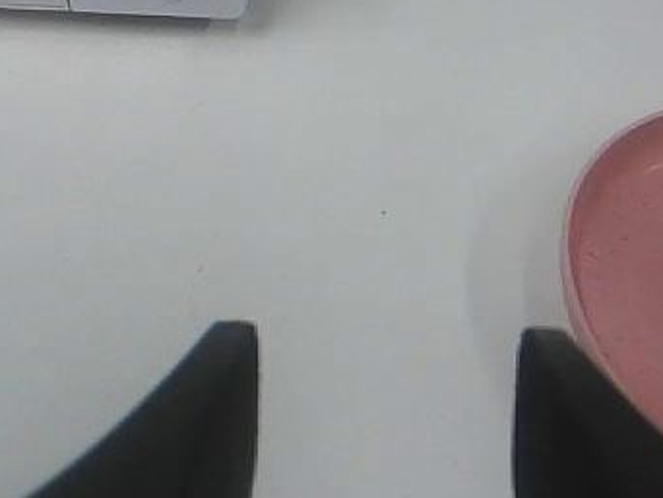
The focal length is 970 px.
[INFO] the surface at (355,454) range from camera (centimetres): 38.1
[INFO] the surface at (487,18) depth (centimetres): 52.7
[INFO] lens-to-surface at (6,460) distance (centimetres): 39.3
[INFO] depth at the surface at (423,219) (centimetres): 44.6
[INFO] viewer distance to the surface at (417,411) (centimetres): 38.9
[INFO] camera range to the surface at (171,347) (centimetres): 41.7
